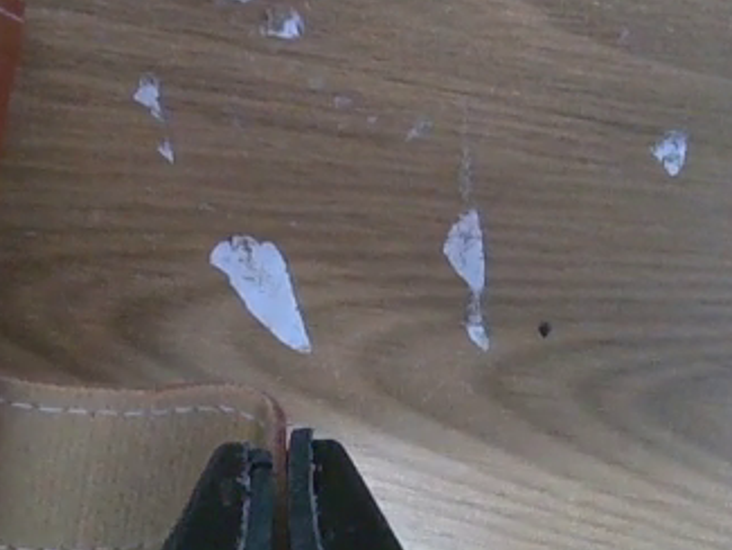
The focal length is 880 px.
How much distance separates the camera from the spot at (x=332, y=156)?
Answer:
In camera coordinates, the spot at (x=332, y=156) has a depth of 14.6 centimetres.
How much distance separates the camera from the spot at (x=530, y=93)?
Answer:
In camera coordinates, the spot at (x=530, y=93) has a depth of 14.5 centimetres.
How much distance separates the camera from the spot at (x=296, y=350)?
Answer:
In camera coordinates, the spot at (x=296, y=350) has a depth of 14.9 centimetres.
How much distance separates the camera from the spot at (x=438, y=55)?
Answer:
In camera coordinates, the spot at (x=438, y=55) has a depth of 14.4 centimetres.
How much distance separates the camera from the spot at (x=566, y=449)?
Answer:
In camera coordinates, the spot at (x=566, y=449) has a depth of 15.2 centimetres.
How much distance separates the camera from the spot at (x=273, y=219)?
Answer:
In camera coordinates, the spot at (x=273, y=219) has a depth of 14.7 centimetres.
